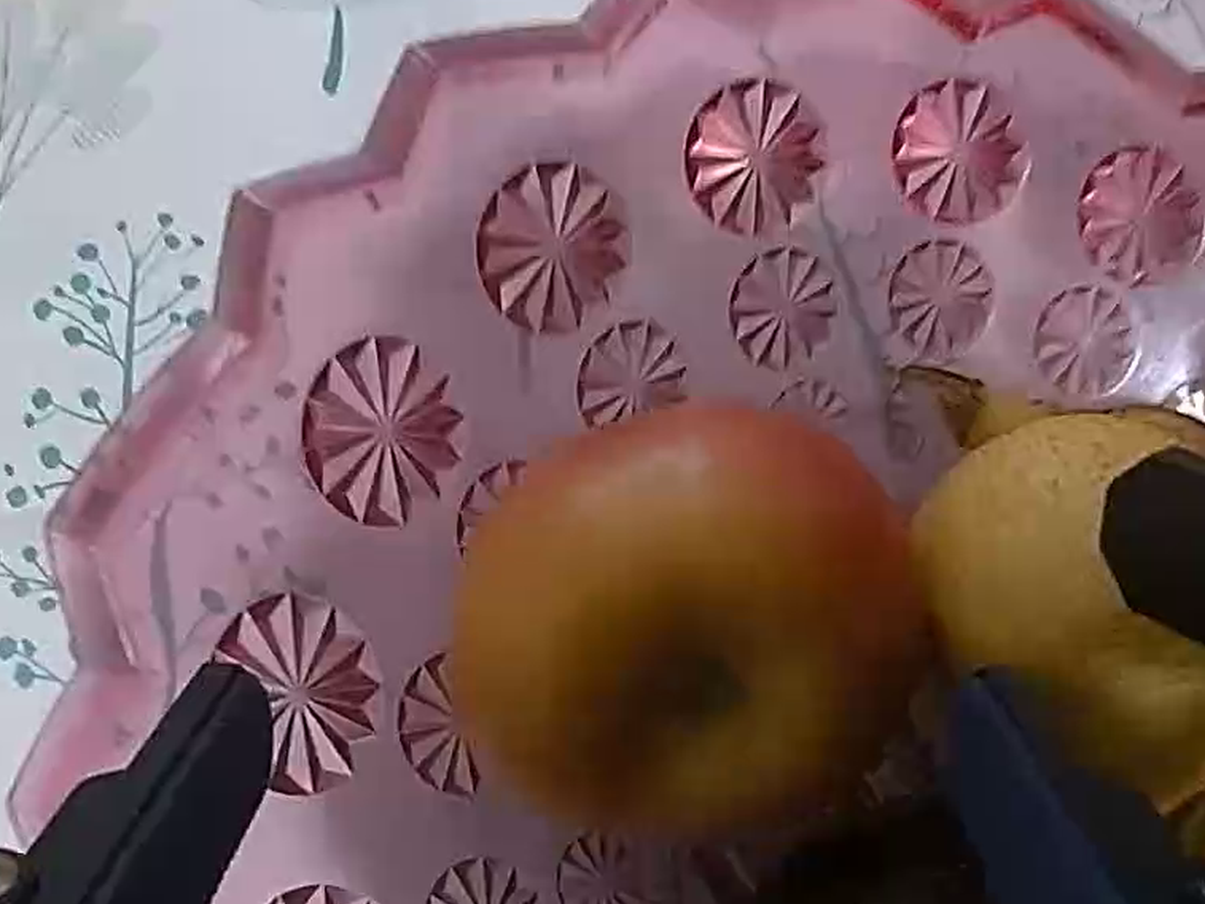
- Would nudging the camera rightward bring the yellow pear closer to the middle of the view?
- Yes
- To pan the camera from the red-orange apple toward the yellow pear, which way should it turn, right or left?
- Right
